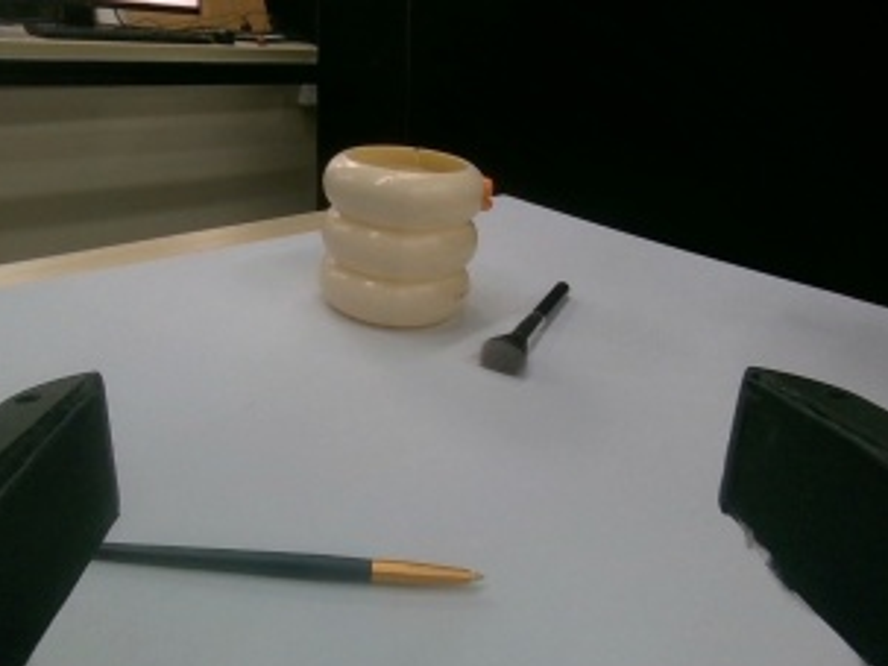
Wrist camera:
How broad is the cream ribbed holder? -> ~9.5 centimeters
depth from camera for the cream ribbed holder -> ~36.4 centimeters
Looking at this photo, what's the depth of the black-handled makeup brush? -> ~36.8 centimeters
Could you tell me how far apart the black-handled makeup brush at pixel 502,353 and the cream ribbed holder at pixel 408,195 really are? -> ~10.6 centimeters
